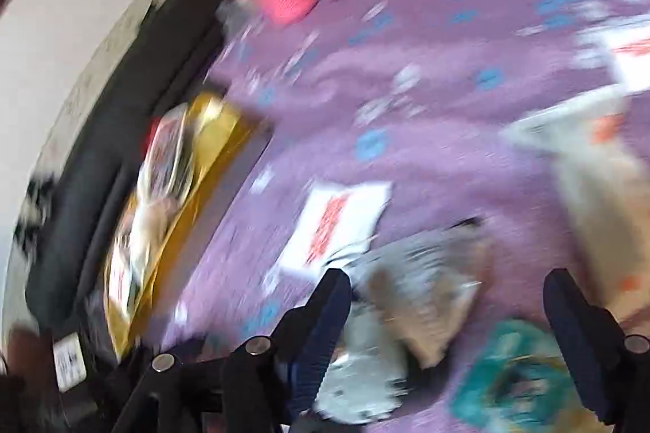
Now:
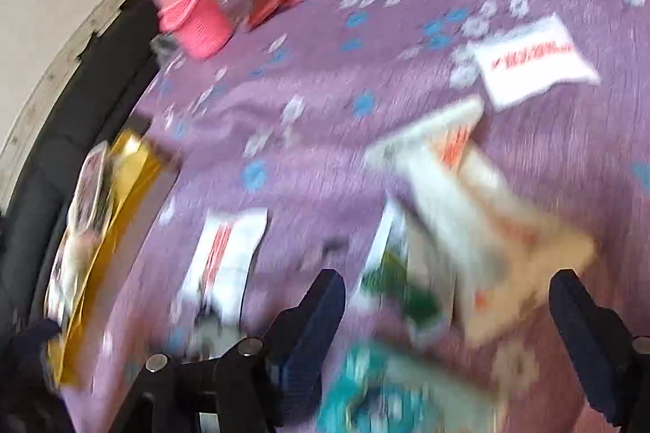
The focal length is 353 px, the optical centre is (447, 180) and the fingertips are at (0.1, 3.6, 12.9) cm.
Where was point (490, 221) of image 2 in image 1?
[635, 207]
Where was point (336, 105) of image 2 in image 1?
[458, 78]
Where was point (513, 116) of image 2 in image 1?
[646, 105]
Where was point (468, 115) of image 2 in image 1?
[611, 99]
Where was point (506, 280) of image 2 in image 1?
[649, 264]
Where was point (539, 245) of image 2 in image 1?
out of view
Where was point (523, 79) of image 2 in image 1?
out of view
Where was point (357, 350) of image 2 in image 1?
[505, 332]
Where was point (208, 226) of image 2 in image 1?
[316, 196]
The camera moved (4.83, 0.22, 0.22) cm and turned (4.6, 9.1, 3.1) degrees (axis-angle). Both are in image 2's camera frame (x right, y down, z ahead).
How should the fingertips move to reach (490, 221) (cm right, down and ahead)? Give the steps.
Same point in image 1: (635, 207)
Lens distortion: too large to triangulate
Estimated depth ≈ 17.0 cm
Right of the camera = (x - centre x) · depth / focal length = (490 - 447) · 17.0 / 353 = 2.1 cm
Down from the camera = (y - centre y) · depth / focal length = (221 - 180) · 17.0 / 353 = 2.0 cm
From the fingertips = (right, down, depth) - fingertips = (2.1, 2.0, 17.0) - (0.1, 3.6, 12.9) = (2.0, -1.6, 4.1) cm
Between the fingers? no
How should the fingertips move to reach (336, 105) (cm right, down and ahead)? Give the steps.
Same point in image 1: (458, 78)
Lens distortion: too large to triangulate
Estimated depth ≈ 25.9 cm
Right of the camera ≈ -8.5 cm
Down from the camera ≈ -5.8 cm
From the fingertips = (right, down, depth) - fingertips = (-8.5, -5.8, 25.9) - (0.1, 3.6, 12.9) = (-8.6, -9.4, 13.0) cm
Between the fingers? no
